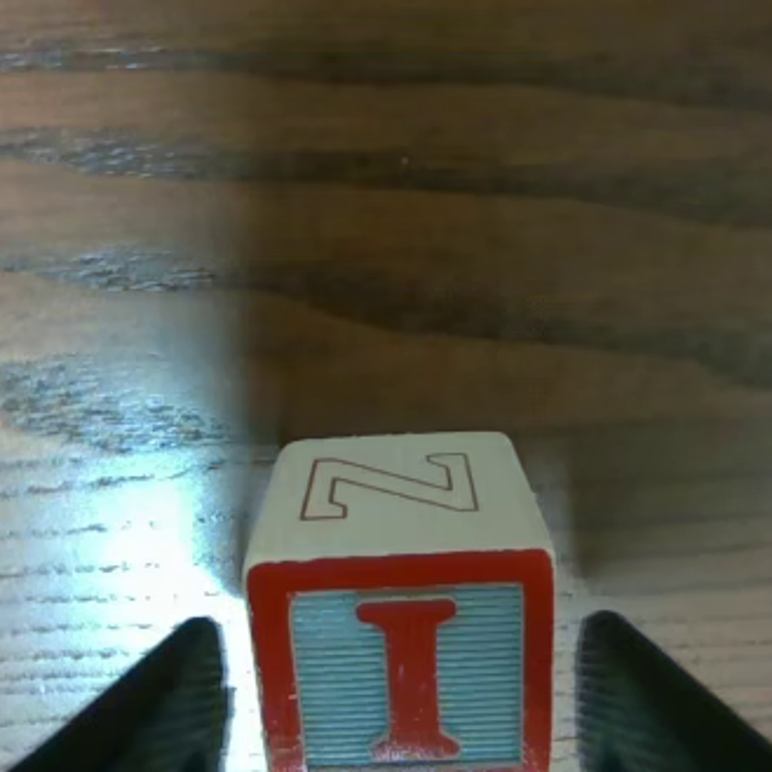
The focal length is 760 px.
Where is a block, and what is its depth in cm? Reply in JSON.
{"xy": [402, 559], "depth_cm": 7.3}
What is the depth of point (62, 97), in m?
0.09
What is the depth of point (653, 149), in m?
0.09
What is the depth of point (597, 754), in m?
0.09
